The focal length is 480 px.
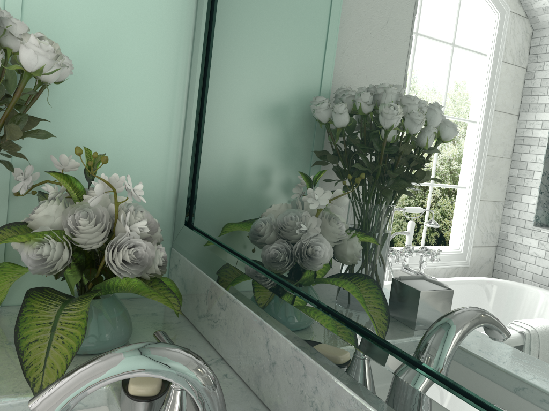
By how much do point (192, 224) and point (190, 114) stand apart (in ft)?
0.90

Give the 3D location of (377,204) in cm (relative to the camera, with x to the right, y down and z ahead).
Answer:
(13, 2, 61)

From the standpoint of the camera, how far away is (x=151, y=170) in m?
1.20

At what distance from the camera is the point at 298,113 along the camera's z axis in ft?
2.57

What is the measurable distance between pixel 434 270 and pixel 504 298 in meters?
0.09

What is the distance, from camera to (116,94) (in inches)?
44.5

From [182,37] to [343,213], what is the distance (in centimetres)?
74

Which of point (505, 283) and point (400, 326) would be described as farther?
point (400, 326)

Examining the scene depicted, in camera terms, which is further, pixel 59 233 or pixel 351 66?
pixel 59 233

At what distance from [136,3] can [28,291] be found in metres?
0.70

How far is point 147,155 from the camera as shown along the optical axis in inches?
46.8

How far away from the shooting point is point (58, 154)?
1086 millimetres

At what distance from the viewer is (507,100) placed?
1.52 ft

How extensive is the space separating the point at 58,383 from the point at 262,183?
0.49 meters

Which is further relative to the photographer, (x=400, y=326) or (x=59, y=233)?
(x=59, y=233)

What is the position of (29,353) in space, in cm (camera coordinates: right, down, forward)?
(-38, 26, 73)

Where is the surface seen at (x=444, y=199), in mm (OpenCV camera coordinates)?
(186, 16, 520)

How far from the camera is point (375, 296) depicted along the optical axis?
604 millimetres

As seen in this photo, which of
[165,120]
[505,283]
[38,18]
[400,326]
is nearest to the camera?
[505,283]

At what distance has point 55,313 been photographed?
2.62 ft

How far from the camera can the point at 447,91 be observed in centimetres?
52

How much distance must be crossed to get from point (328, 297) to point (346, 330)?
0.22 ft

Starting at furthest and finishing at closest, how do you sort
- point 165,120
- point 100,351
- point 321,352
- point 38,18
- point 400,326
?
point 165,120 → point 38,18 → point 100,351 → point 321,352 → point 400,326
